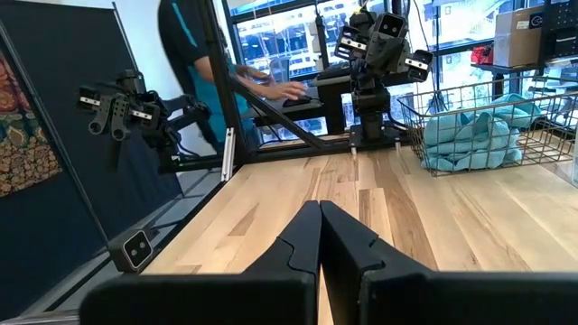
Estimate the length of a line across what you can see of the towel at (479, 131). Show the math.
True size ≈ 10.3 cm
Edge pixels: (477, 110), (484, 168)
Size in pixels = sqrt((484 - 477)^2 + (168 - 110)^2) = 58 px
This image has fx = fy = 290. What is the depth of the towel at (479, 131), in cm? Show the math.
Distance from the camera = focal length * true size / size in pixels = 290 * 10.3 / 58 = 51.5 cm
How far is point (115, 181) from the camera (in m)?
2.301
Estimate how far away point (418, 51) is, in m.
0.555
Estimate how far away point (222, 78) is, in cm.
74.2
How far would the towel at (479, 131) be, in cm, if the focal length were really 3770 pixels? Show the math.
Distance from the camera = focal length * true size / size in pixels = 3770 * 10.3 / 58 = 669.5 cm
